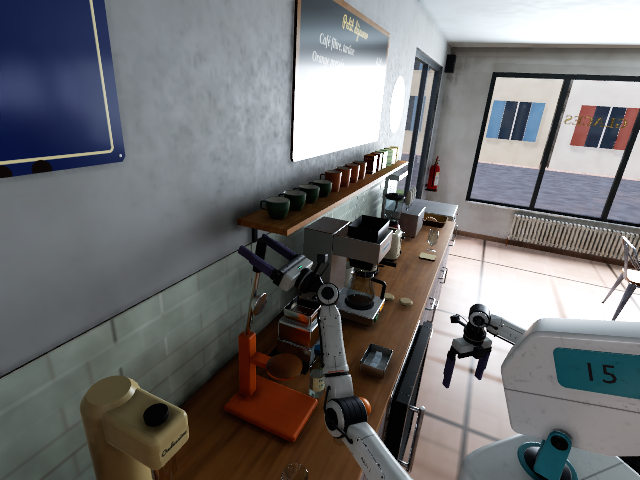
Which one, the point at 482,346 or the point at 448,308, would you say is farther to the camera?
the point at 448,308

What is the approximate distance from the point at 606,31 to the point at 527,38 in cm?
77.8

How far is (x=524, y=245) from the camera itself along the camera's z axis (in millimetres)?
5451

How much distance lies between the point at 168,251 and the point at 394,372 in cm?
96.8

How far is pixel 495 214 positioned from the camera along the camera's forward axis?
18.036ft

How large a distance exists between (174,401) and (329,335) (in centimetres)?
63.7

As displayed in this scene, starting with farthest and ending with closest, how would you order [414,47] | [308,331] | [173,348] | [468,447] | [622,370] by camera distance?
1. [414,47]
2. [468,447]
3. [308,331]
4. [173,348]
5. [622,370]

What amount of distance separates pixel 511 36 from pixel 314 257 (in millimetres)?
4024

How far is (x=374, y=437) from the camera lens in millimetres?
788

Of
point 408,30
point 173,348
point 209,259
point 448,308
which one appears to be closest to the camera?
point 173,348

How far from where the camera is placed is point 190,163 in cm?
104.5

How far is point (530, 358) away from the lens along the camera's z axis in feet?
2.053

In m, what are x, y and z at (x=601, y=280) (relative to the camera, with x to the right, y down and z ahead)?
(3.545, 0.510, 4.533)

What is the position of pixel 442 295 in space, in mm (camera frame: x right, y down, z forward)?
(1336, 605, 3926)

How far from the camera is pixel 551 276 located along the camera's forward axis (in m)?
4.554

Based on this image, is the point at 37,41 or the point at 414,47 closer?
the point at 37,41

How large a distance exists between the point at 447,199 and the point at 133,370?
17.922 feet

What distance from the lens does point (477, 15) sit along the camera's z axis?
10.696 feet

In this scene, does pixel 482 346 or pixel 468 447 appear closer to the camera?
pixel 482 346

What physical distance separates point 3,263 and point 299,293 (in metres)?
1.388

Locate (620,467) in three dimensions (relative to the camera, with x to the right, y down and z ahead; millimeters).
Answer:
(580, 439, 695)

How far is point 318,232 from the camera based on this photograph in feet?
5.431

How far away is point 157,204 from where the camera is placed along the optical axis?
96.7 cm
